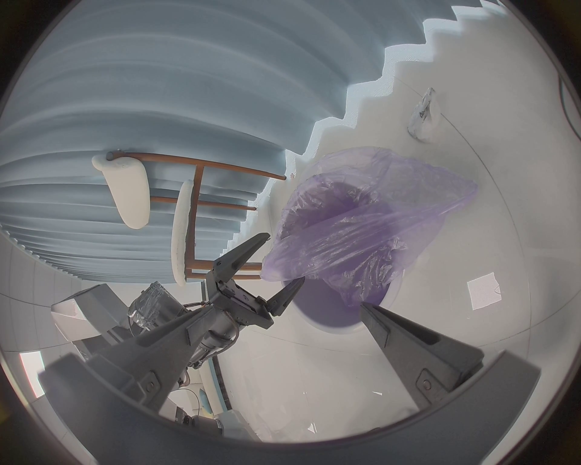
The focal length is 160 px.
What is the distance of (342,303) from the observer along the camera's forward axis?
0.672ft

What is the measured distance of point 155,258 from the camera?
1309mm

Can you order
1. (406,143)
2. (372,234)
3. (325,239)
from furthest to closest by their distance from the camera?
(406,143) → (325,239) → (372,234)

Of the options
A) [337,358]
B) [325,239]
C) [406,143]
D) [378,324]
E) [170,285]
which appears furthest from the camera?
[170,285]

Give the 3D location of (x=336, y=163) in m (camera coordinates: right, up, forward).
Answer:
(0.070, 0.103, 0.219)

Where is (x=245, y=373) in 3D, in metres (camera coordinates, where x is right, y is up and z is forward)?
(-0.429, -1.371, 1.178)

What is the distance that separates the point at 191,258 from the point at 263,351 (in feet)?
2.801

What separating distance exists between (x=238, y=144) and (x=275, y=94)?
0.818 ft

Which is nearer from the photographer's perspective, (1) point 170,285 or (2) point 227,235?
(2) point 227,235

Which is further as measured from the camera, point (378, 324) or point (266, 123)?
point (266, 123)

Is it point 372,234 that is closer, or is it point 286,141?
point 372,234

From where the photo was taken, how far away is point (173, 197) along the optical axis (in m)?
0.682

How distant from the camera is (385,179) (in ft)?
0.505

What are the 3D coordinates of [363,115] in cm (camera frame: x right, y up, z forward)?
(23.4, 37.2, 39.6)

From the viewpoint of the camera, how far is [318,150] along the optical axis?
1.846 ft

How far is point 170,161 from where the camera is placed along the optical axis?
1.472 feet

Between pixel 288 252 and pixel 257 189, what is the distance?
2.327 ft

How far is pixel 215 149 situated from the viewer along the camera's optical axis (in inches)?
20.31

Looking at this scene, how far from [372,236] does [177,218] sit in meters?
0.469

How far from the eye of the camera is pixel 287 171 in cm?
72.5

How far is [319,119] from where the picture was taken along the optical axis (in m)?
0.511

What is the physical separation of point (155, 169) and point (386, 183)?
809 mm

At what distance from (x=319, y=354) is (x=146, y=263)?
1925 millimetres
